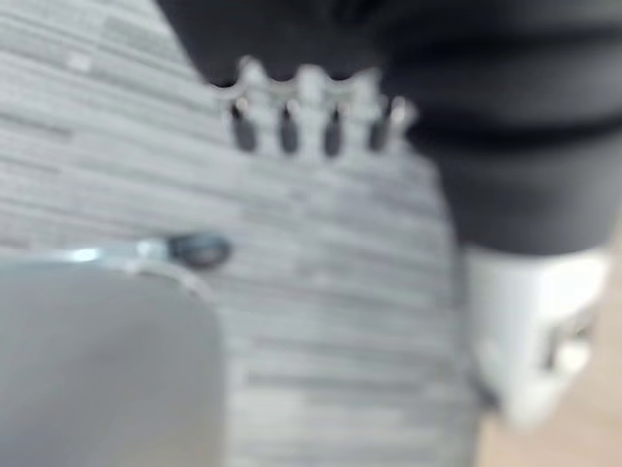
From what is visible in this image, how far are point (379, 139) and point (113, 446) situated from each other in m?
0.193

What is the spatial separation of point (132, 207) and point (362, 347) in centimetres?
56.9

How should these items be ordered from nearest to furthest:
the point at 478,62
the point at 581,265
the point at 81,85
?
the point at 478,62 → the point at 581,265 → the point at 81,85

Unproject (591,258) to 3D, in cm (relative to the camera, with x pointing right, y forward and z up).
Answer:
(10.3, 11.4, -0.3)

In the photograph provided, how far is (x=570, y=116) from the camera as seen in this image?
7.3 cm

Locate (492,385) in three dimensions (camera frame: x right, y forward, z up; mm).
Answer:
(105, 183, -81)

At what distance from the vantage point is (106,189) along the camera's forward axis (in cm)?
49.3

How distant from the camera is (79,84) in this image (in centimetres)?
46.6

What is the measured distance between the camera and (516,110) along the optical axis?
7.5 centimetres

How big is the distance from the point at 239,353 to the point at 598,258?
25.02 inches

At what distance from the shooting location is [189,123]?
19.89 inches

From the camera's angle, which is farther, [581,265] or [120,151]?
[120,151]

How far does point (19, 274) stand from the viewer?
0.633 ft

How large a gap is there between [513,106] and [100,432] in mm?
204

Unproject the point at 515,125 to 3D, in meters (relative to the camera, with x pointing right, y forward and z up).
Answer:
(0.051, 0.079, 0.033)

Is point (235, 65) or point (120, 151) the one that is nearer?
point (235, 65)

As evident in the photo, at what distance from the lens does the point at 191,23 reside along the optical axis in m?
0.078

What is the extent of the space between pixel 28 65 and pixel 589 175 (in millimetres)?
673

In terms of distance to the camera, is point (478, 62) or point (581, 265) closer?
point (478, 62)

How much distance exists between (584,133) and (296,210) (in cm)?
53.5

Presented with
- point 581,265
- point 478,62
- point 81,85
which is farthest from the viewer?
point 81,85

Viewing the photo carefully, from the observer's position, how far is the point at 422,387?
821 mm

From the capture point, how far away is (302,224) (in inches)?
24.08
